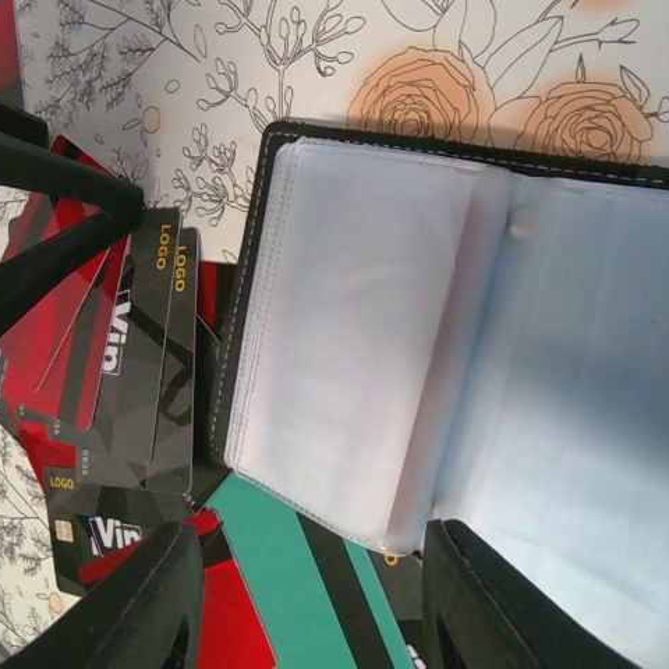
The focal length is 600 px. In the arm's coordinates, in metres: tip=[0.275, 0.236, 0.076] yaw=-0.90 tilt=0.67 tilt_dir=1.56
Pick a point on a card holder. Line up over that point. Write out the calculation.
Card holder: pixel (558, 349)
Going straight down, the gripper lands at: (450, 471)
Error right in the image ~ 0.024 m
Error up in the image ~ 0.031 m
Image right, in the arm's axes = (cos(yaw), sin(yaw)) = (cos(-0.90), sin(-0.90)) = (0.622, -0.783)
Image up, in the arm's axes = (-sin(yaw), cos(yaw)) = (0.783, 0.622)
Move = error right * image right + error up * image up = 0.024 * (0.622, -0.783) + 0.031 * (0.783, 0.622) = (0.039, 0.000) m
Target = tip + move = (0.275, 0.236) + (0.039, 0.000) = (0.314, 0.236) m
Distance to move = sqrt(0.039**2 + 0.000**2) = 0.039 m
Lined up before moving (within 0.02 m)? 0.039 >= 0.02, so no
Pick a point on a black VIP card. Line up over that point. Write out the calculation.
Black VIP card: pixel (167, 473)
Going straight down, the gripper lands at: (450, 471)
Error right in the image ~ -0.104 m
Error up in the image ~ -0.016 m
Image right, in the arm's axes = (cos(yaw), sin(yaw)) = (cos(-0.90), sin(-0.90)) = (0.622, -0.783)
Image up, in the arm's axes = (-sin(yaw), cos(yaw)) = (0.783, 0.622)
Move = error right * image right + error up * image up = -0.104 * (0.622, -0.783) + (-0.016) * (0.783, 0.622) = (-0.077, 0.071) m
Target = tip + move = (0.275, 0.236) + (-0.077, 0.071) = (0.198, 0.307) m
Distance to move = sqrt((-0.077)**2 + 0.071**2) = 0.105 m
Lined up before moving (within 0.02 m)? 0.105 >= 0.02, so no
